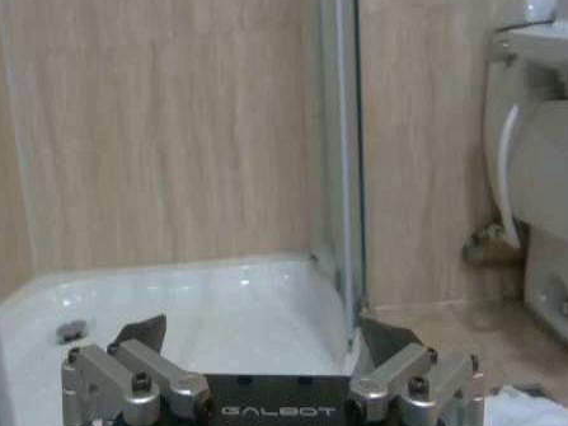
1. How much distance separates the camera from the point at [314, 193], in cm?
about 109.0 centimetres
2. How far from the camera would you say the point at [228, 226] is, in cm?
about 112.6 centimetres
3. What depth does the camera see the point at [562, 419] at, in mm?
about 624 millimetres
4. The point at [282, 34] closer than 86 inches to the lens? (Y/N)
Y
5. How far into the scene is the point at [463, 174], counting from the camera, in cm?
about 114.2 centimetres
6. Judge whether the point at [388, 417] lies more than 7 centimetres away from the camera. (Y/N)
Y
